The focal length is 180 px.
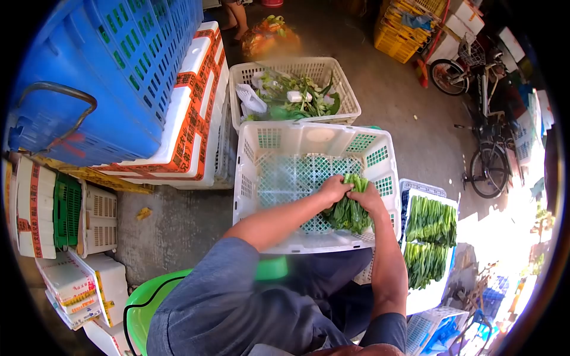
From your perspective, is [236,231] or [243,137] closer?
[236,231]

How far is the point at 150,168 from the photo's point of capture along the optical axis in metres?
0.372

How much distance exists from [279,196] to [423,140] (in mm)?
1306

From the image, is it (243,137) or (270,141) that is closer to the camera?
(243,137)

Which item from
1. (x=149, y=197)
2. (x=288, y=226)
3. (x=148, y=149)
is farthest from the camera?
(x=149, y=197)

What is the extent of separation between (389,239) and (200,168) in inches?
22.39

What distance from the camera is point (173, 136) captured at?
1.200 feet

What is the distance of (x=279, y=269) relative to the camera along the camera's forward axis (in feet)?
1.410

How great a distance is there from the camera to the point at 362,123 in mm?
1177

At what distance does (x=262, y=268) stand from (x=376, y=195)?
1.223 ft

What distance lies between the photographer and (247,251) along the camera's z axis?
28.7 centimetres

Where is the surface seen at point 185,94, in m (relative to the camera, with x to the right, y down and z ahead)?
(-0.247, -0.199, 0.395)

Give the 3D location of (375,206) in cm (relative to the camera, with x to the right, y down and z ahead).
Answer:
(25.8, 9.5, 44.1)

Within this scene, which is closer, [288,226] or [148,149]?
[148,149]

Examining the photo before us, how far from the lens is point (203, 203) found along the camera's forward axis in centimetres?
93.1

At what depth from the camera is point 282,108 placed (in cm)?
79.9

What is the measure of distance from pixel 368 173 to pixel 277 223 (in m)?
0.426

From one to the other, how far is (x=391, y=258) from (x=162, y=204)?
1131 millimetres

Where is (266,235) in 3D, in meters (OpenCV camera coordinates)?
(-0.031, 0.135, 0.368)

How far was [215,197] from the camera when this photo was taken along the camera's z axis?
36.92 inches

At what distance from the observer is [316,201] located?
1.519 feet

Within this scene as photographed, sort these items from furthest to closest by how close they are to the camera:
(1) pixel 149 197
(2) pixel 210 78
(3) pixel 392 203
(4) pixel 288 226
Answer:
(1) pixel 149 197, (2) pixel 210 78, (3) pixel 392 203, (4) pixel 288 226

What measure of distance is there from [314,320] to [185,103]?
1.796 feet
